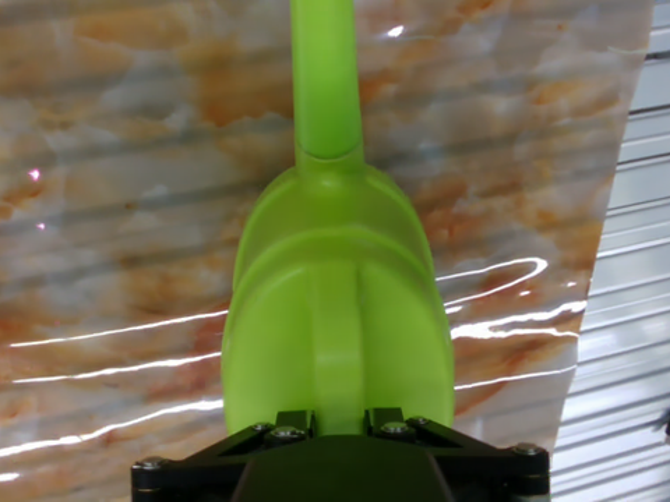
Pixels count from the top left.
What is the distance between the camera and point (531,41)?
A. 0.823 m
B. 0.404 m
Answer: B
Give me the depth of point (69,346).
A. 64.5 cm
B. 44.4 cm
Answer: B
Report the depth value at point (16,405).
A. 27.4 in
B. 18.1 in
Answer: B
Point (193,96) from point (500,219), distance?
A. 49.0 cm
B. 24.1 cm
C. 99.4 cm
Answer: B
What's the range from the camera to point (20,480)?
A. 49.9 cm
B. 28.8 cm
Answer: A
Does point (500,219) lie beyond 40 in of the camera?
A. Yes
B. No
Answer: B
